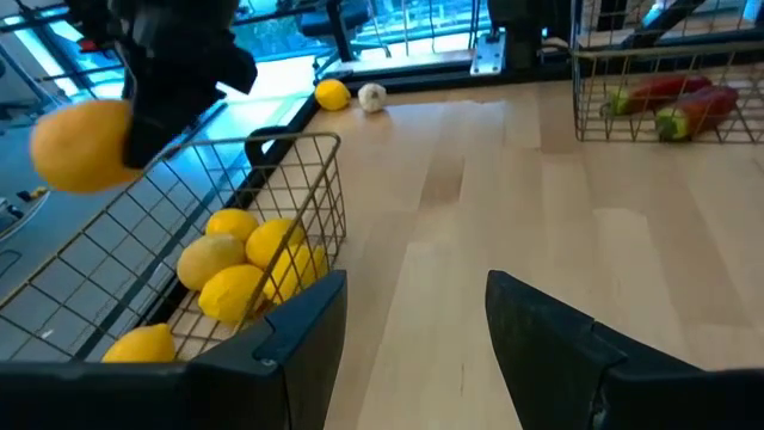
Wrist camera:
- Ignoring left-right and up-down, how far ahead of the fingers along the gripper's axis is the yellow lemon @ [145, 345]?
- 0.185 m
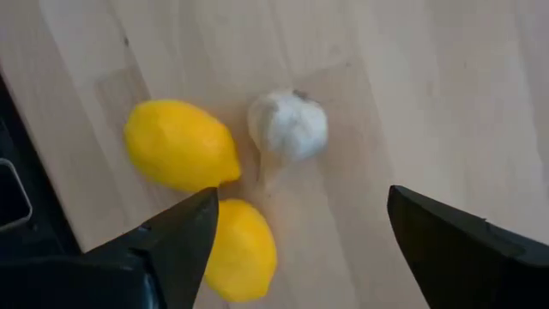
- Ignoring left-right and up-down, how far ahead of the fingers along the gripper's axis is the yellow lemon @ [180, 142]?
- 0.047 m
